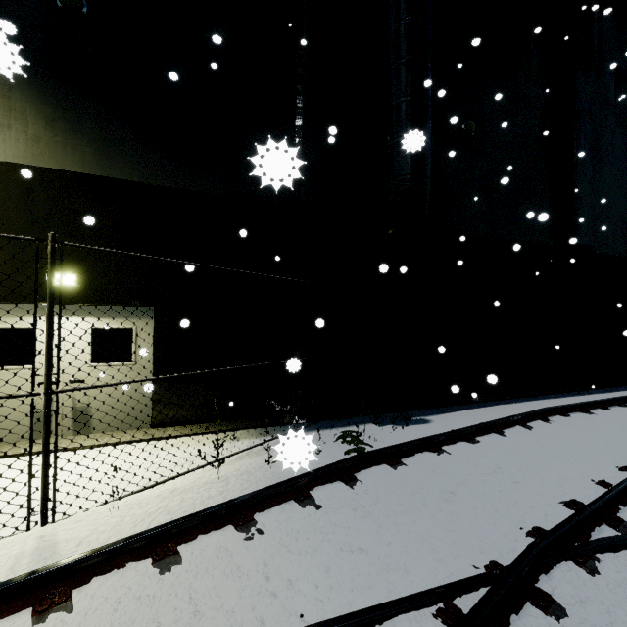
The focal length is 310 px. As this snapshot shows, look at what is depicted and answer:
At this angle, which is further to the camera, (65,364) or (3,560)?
(65,364)

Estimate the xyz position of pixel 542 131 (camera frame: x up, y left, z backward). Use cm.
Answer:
(631, -795, -1089)

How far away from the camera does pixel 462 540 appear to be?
2893mm

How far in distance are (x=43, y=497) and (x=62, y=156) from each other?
5.85 metres

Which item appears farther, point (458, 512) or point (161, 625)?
point (458, 512)

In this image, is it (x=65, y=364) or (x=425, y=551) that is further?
(x=65, y=364)

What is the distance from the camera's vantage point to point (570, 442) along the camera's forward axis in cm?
546

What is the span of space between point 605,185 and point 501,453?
44.3 ft

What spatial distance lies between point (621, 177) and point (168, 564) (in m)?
18.7

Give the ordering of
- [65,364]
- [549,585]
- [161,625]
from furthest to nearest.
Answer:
[65,364], [549,585], [161,625]

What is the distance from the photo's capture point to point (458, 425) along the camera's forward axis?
6.15m

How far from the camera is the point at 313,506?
342 cm

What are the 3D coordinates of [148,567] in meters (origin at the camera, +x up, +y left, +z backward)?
(-2.07, 1.35, -2.55)

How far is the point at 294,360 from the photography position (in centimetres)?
342

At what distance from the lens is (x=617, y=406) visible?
27.0 ft

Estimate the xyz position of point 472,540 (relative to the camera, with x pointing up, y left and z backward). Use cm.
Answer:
(-209, -146, -288)

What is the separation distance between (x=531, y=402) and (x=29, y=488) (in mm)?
10571

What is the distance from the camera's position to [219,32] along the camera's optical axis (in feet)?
22.9

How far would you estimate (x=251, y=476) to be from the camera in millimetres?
4074

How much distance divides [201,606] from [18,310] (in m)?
6.09

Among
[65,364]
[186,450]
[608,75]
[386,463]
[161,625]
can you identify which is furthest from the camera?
[608,75]

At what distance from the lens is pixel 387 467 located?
4.29 metres

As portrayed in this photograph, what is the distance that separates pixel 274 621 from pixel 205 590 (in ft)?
2.01
